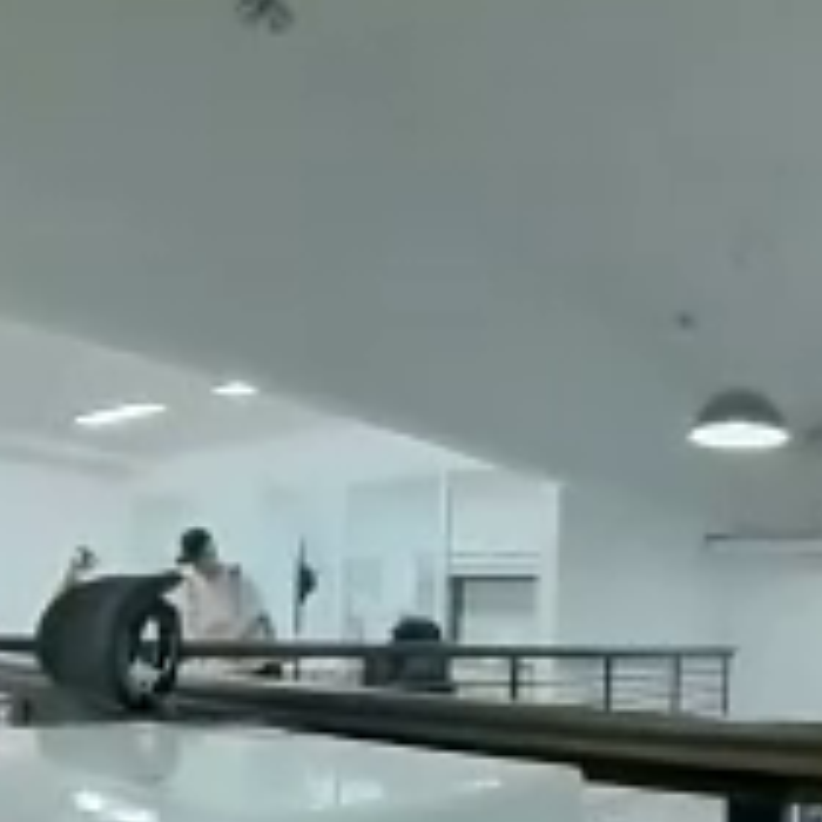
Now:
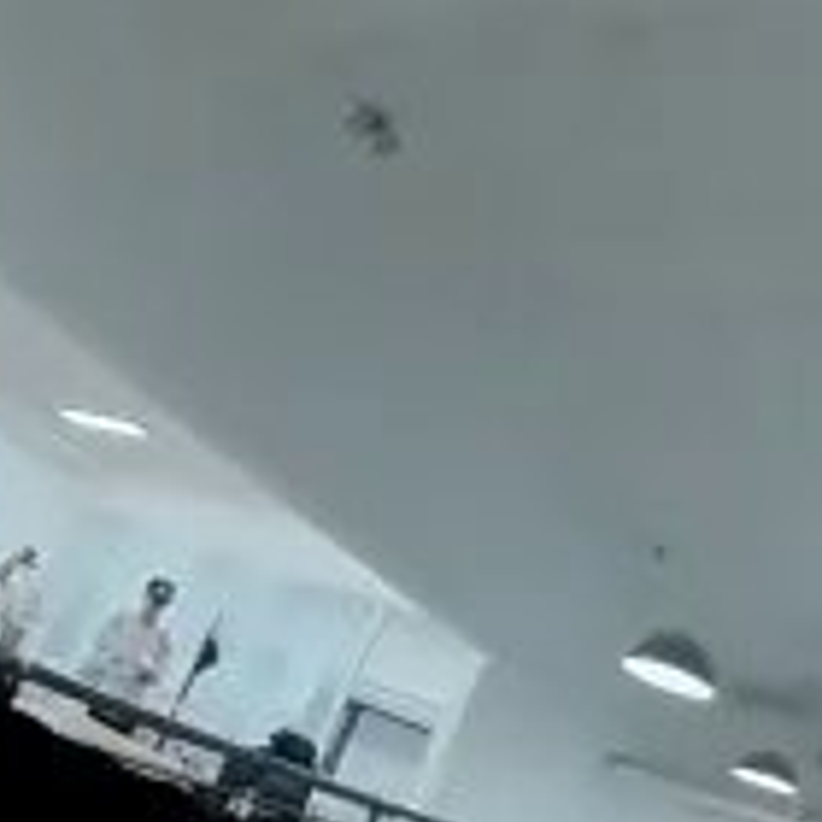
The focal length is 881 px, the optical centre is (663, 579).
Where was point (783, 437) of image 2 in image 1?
[768, 164]
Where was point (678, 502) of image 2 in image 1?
[688, 266]
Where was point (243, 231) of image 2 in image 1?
[179, 165]
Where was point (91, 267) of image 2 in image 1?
[53, 258]
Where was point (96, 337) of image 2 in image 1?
[87, 321]
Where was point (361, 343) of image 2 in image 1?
[331, 227]
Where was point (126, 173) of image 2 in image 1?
[47, 157]
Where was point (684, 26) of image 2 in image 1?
out of view
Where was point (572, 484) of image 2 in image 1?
[580, 287]
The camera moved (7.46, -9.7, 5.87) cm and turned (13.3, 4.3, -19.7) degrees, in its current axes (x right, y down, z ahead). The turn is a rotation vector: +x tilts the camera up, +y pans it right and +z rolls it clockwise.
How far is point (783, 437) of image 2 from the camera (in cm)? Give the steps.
Same point in image 1: (768, 164)
Lens distortion: too large to triangulate
Depth by eye: about 408.7 cm
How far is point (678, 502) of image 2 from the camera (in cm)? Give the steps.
Same point in image 1: (688, 266)
Lens distortion: too large to triangulate
Depth by eye: about 488.0 cm
